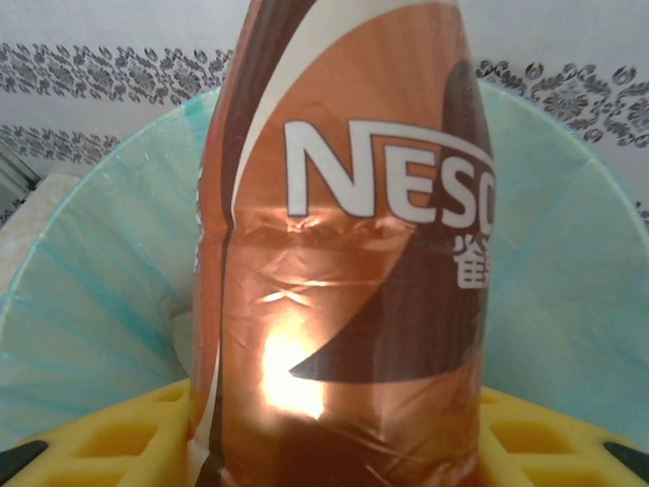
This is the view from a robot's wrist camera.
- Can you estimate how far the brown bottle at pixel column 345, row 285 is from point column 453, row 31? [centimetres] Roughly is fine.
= 5
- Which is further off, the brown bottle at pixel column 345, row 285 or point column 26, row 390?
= point column 26, row 390
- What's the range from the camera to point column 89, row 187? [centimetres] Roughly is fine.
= 21
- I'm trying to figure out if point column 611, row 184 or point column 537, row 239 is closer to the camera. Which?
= point column 611, row 184
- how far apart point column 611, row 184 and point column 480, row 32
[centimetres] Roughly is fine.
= 19
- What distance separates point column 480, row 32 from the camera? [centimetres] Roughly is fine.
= 29
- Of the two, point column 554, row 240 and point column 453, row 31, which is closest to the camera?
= point column 453, row 31
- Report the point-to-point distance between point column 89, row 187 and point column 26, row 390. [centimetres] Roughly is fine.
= 10
